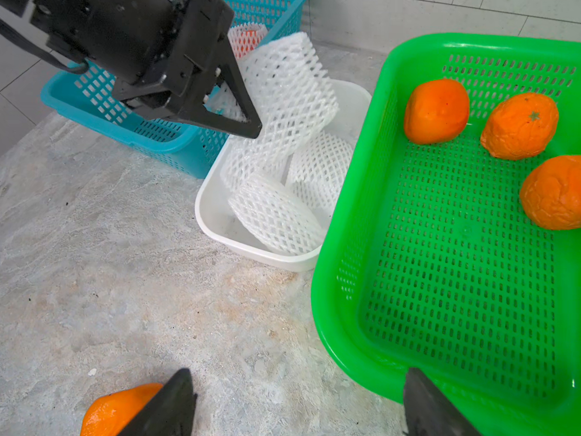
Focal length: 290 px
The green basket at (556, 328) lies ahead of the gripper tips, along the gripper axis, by 14 cm.
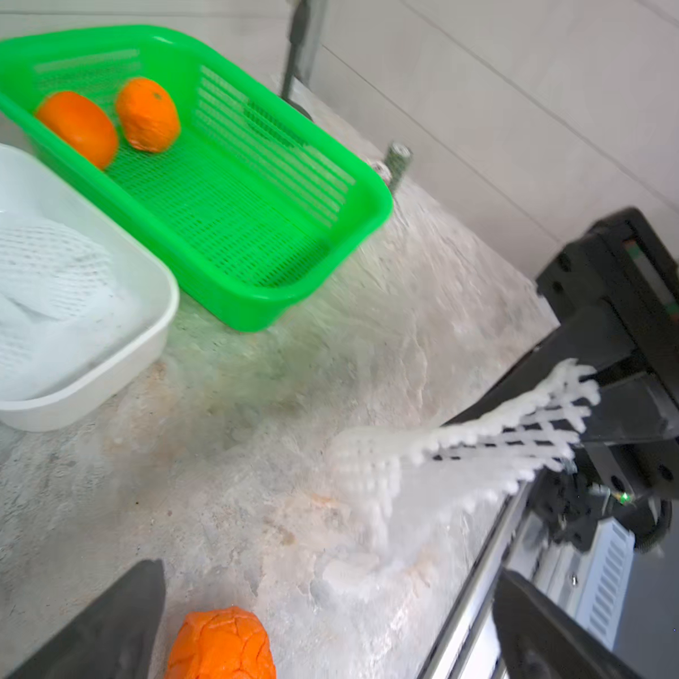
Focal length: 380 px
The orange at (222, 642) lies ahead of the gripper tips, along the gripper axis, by 6 cm.
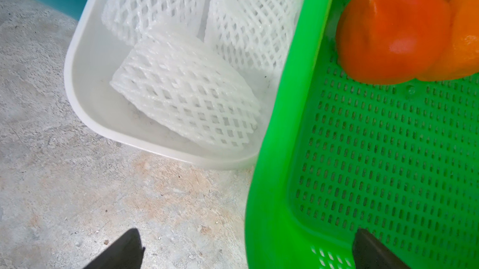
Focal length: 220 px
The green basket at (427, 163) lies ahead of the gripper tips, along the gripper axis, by 10 cm.
